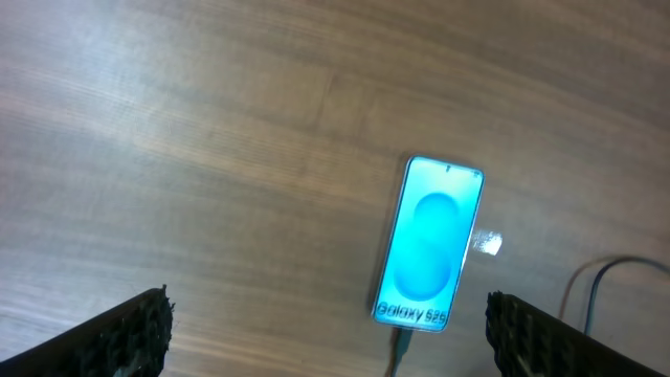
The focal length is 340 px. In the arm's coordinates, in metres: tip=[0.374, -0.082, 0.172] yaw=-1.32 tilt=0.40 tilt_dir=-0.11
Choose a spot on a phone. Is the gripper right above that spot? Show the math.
Phone: pixel (443, 184)
Where the gripper would land: (300, 211)
Gap right in the picture ~ 0.119 m
Gap up in the picture ~ 0.023 m
Picture right, in the arm's axes = (cos(yaw), sin(yaw)) = (cos(-1.32), sin(-1.32)) = (0.248, -0.969)
Picture up, in the arm's axes = (-sin(yaw), cos(yaw)) = (0.969, 0.248)
Move = gap right * picture right + gap up * picture up = 0.119 * (0.248, -0.969) + 0.023 * (0.969, 0.248) = (0.052, -0.110) m
Goal = tip + move = (0.374, -0.082) + (0.052, -0.110) = (0.426, -0.192) m
Length of the move = sqrt(0.052**2 + (-0.110)**2) = 0.122 m
Lined up (within 0.02 m)? 0.122 >= 0.02, so no
